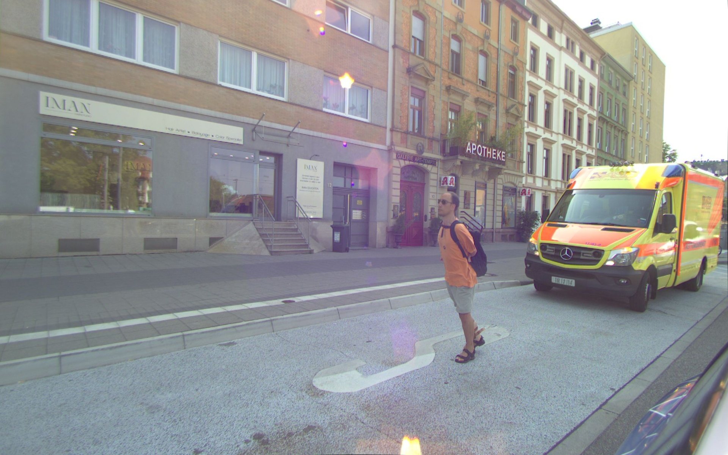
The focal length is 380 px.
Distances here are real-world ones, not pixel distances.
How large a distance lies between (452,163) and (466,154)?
74.3 inches

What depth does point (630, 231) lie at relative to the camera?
6397 mm

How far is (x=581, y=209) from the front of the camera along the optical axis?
858 cm

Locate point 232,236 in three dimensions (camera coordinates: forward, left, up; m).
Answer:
(12.60, 4.25, -0.43)

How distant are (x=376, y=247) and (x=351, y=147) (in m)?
4.39

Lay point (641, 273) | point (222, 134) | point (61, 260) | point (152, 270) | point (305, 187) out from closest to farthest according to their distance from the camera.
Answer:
point (641, 273)
point (152, 270)
point (61, 260)
point (222, 134)
point (305, 187)

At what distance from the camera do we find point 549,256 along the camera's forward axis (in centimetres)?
705

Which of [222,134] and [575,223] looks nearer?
[575,223]

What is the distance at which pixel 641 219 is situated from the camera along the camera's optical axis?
677 centimetres

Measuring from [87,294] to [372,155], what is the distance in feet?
42.0

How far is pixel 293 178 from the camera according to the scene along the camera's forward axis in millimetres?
14463

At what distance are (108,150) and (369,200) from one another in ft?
36.3

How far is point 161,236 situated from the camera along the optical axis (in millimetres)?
11576

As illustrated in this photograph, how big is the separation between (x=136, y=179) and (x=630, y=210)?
14.3m

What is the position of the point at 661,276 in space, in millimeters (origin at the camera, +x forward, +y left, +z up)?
(6735, -5402, -919)

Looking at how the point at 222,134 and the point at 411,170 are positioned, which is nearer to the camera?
the point at 222,134

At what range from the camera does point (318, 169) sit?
49.7ft

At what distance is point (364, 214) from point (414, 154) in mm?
3852

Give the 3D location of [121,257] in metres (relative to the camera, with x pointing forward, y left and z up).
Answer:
(10.11, 6.39, -0.89)

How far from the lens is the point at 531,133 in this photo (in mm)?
26469

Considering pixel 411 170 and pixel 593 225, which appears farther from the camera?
pixel 411 170

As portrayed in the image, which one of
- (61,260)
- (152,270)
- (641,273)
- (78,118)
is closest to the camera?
(641,273)

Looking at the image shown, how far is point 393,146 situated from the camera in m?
17.5
